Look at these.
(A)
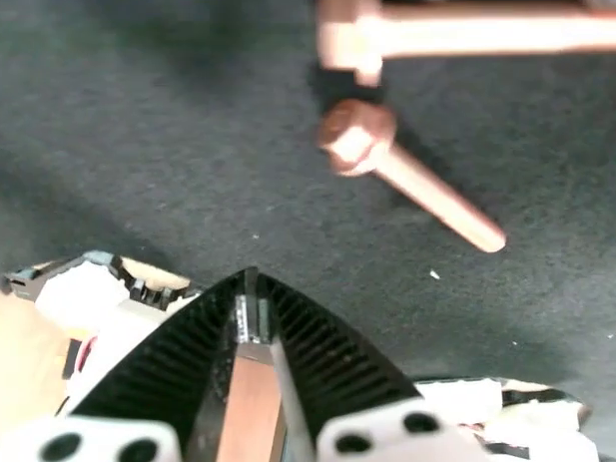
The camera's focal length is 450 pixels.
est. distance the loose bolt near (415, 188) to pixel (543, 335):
103 mm.
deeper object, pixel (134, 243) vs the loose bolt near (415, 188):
Pixel (134, 243).
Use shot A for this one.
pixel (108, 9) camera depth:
111 mm.
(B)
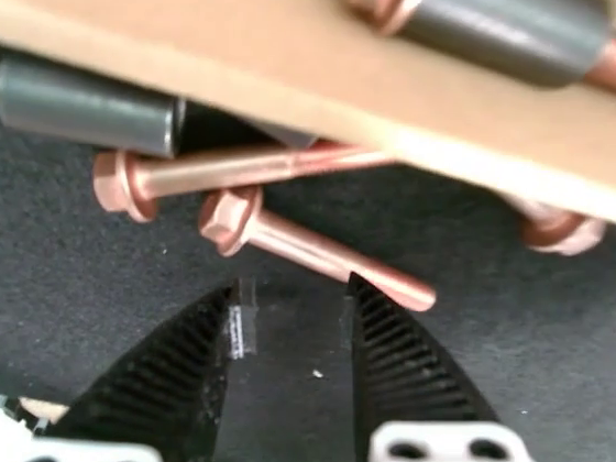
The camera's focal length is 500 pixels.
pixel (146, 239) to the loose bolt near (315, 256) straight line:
50 mm.
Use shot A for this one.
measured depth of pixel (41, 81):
134 mm.
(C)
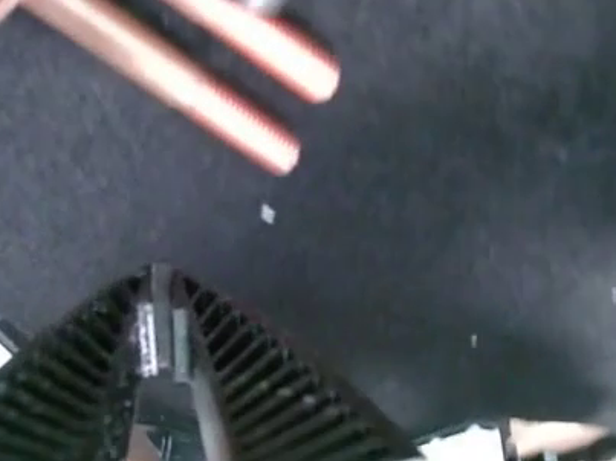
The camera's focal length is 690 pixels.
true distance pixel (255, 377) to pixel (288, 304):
85 mm.
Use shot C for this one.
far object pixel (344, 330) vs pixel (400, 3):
Pixel (344, 330).
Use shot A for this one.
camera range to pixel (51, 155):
162 mm.
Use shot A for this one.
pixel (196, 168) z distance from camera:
150 mm.
